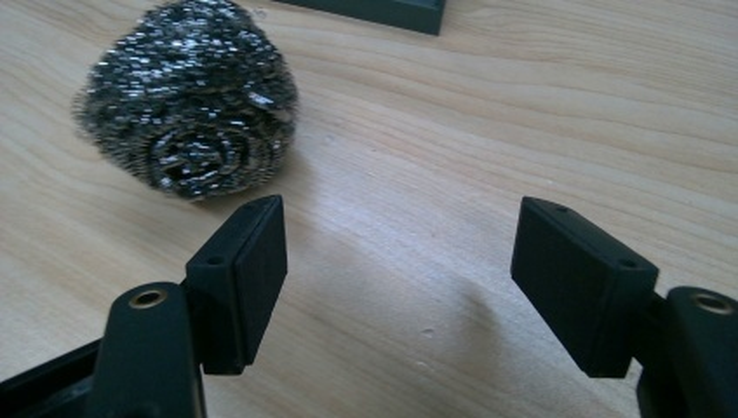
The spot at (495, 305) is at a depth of 11.6cm.
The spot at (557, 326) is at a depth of 7.7cm.
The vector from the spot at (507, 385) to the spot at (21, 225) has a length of 16.6cm.
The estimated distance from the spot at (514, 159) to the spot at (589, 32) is 9.2cm.
